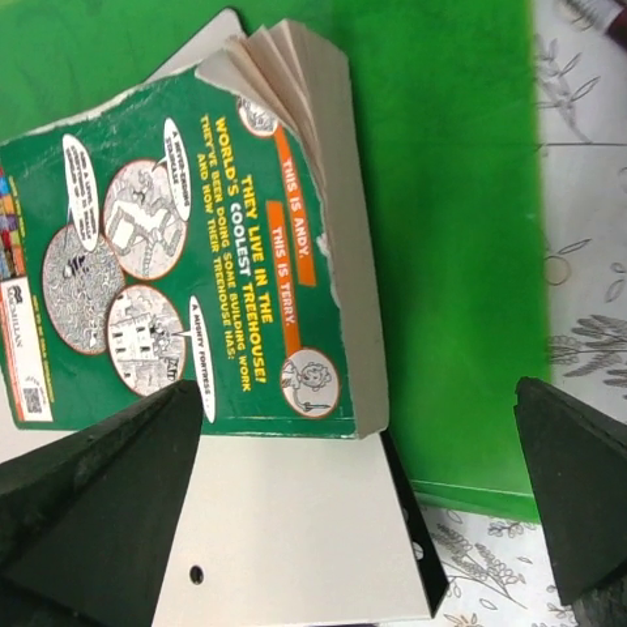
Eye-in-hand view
**Question:** In photo terms, if a rope tied to the book at 176,264 is pulled leftwards, does the book at 176,264 move toward the centre or away from the centre?
**Answer:** away from the centre

**Question:** Where, left or right, would the book at 176,264 be in a left-right mirrored copy of the picture?
**Answer:** right

